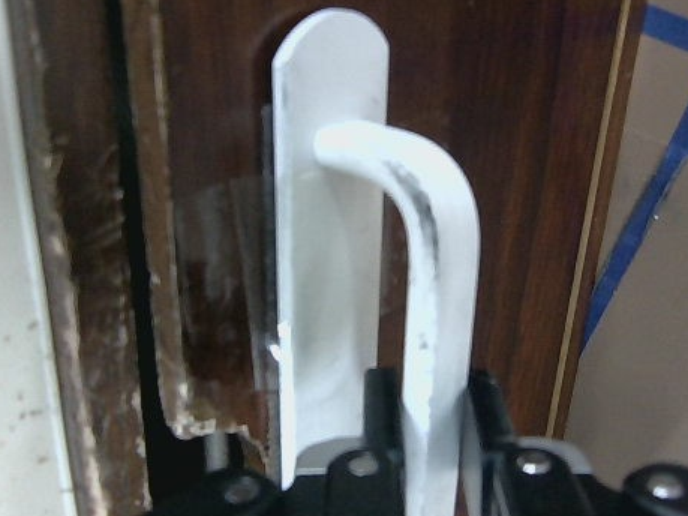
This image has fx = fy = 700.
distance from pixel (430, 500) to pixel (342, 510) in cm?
5.2 cm.

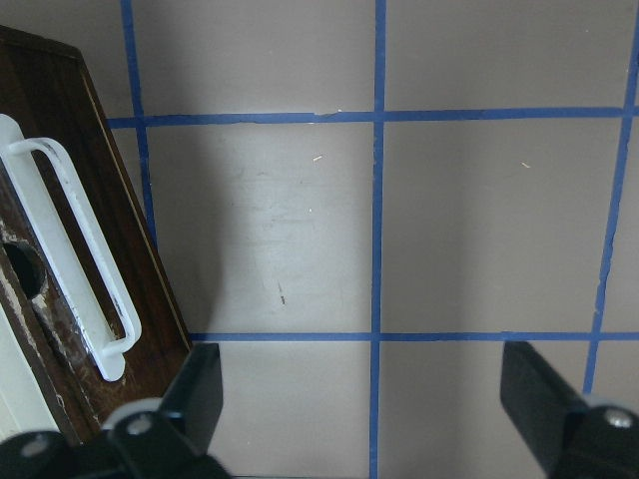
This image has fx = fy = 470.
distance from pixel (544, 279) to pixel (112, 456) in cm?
48.2 cm.

